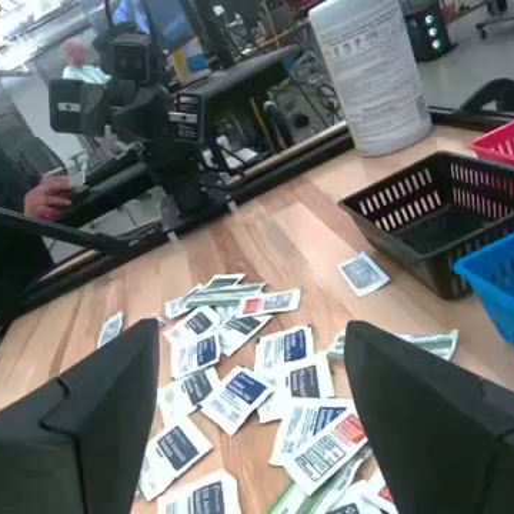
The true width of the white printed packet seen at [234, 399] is 4.7 centimetres.
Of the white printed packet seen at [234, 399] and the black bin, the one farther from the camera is the black bin.
